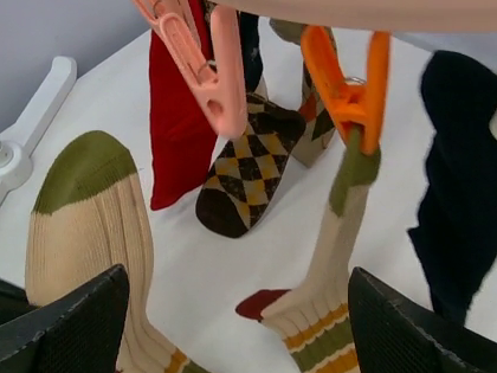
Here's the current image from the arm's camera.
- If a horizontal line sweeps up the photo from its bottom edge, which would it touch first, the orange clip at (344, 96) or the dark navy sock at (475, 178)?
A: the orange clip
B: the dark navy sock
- B
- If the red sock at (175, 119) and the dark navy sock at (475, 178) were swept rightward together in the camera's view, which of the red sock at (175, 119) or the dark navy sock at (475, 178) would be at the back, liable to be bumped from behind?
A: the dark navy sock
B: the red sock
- B
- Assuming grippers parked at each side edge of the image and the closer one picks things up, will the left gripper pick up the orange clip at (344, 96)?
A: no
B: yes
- A
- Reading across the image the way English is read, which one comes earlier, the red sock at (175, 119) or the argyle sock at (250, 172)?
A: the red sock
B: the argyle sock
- A
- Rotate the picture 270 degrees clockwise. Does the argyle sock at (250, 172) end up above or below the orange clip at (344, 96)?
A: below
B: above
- A
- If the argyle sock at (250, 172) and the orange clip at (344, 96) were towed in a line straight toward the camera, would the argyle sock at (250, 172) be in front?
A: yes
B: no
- B
